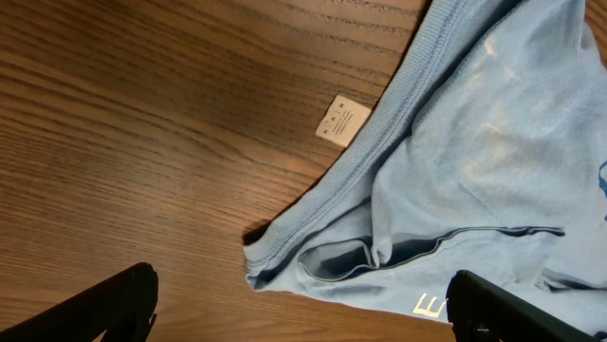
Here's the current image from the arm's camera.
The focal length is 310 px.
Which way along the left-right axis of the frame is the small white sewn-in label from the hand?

Right

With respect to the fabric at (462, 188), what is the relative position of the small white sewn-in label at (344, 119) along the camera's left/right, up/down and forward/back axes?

8.1 cm left, 4.1 cm up, 2.6 cm back

